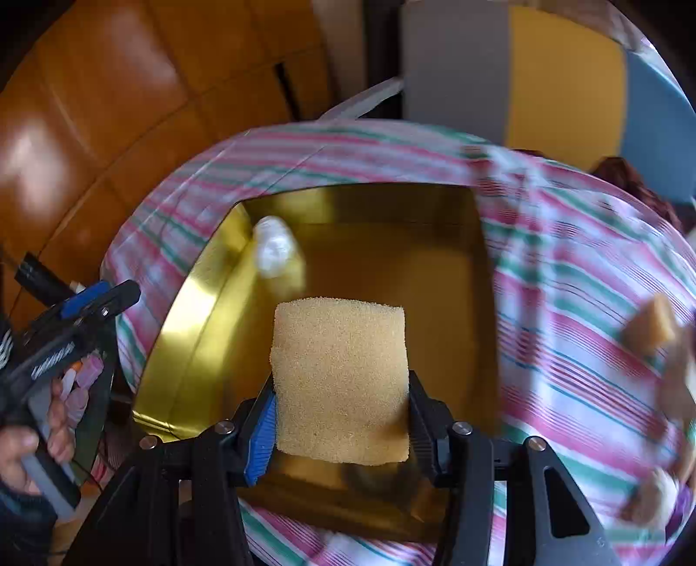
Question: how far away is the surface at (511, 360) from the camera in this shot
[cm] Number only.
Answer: 17.9

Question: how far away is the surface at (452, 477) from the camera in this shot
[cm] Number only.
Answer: 6.2

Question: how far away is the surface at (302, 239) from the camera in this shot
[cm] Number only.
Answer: 30.2

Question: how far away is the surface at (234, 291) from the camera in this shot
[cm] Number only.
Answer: 28.8

